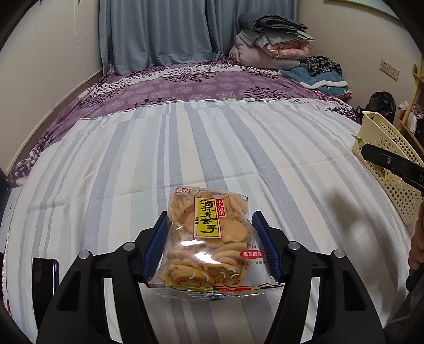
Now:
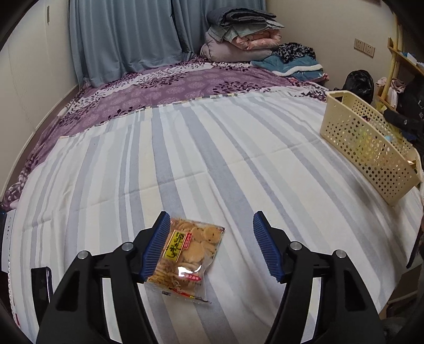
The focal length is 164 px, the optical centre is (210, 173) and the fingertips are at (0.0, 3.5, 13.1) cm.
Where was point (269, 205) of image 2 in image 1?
[316, 213]
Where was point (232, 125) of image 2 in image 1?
[275, 130]
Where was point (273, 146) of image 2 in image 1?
[316, 157]
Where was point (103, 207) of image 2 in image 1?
[136, 198]
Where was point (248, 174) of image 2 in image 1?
[296, 181]
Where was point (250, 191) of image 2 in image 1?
[299, 198]
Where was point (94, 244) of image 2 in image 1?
[122, 236]
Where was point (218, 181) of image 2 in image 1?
[270, 185]
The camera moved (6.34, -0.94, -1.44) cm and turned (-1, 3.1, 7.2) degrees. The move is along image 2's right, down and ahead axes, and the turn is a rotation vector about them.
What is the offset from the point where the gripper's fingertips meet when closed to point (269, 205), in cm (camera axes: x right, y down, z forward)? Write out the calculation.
Same point in image 1: (316, 213)
Lens distortion: too large to triangulate
Depth by eye ~ 21.3 cm
Right of the camera ~ 8.2 cm
Down from the camera ~ 4.4 cm
Offset = (right, down, depth) - fingertips = (8.2, 4.4, 21.3) - (0.0, 3.5, 13.1) = (8.2, 0.9, 8.2) cm
Between the fingers? no
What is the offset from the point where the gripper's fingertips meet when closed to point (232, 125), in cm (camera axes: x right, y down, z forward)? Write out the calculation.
Same point in image 1: (275, 130)
Lens distortion: too large to triangulate
Depth by eye ~ 35.2 cm
Right of the camera ~ 5.0 cm
Down from the camera ~ -10.7 cm
Offset = (right, down, depth) - fingertips = (5.0, -10.7, 35.2) - (0.0, 3.5, 13.1) = (5.0, -14.2, 22.1) cm
Between the fingers? no
